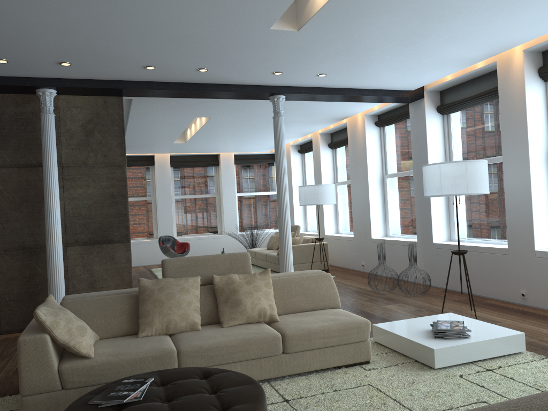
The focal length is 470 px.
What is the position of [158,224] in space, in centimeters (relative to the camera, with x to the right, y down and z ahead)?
(-314, 52, 1293)

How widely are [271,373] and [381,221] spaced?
5.88 metres

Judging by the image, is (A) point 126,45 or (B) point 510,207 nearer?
(A) point 126,45

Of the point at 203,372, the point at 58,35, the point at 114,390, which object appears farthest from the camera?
the point at 58,35

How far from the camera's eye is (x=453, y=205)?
23.7ft

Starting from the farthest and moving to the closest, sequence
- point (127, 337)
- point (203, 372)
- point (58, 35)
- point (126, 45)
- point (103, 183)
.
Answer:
point (103, 183) > point (126, 45) > point (58, 35) > point (127, 337) > point (203, 372)

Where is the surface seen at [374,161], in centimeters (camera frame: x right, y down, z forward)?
(190, -82, 898)

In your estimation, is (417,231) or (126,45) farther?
(417,231)

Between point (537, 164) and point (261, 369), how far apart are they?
412 cm

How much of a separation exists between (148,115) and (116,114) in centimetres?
173

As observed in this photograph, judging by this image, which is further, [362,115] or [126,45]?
[362,115]

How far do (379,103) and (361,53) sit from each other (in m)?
2.78

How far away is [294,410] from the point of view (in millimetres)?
3021

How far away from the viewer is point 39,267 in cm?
583

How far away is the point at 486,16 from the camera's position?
4405 millimetres

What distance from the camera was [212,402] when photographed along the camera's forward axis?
2412mm

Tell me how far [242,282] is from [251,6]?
7.56 feet

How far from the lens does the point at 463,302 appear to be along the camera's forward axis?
6.07m

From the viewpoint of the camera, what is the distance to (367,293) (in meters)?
7.02

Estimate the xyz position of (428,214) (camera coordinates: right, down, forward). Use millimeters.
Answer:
(2377, 144, 7281)

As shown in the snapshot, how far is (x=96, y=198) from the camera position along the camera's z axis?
19.9 ft

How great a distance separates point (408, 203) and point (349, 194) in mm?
2146

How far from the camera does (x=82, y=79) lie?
5647 mm
